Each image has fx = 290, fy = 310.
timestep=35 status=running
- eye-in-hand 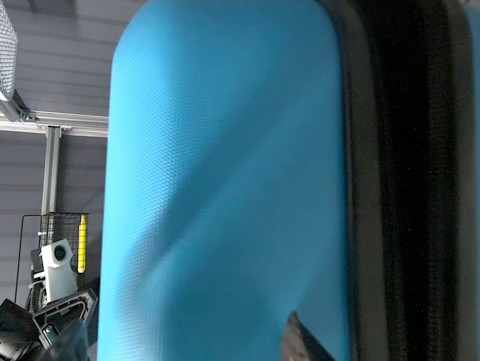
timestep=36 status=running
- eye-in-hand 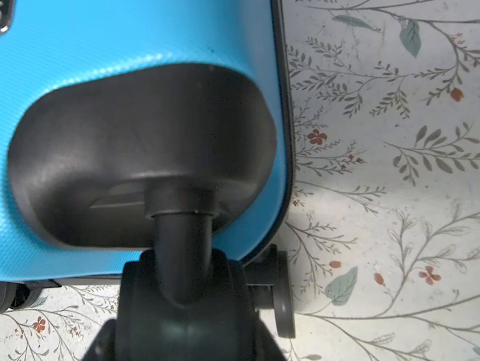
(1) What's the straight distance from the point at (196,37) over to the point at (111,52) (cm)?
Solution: Around 2.2 cm.
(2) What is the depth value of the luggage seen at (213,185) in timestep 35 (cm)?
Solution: Around 9.8 cm.
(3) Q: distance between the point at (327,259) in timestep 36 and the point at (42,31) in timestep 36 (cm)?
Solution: Around 24.7 cm.
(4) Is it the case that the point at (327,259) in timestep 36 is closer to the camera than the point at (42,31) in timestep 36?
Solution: No.
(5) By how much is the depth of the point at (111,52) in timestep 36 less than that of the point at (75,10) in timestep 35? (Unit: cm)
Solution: 31.2 cm.
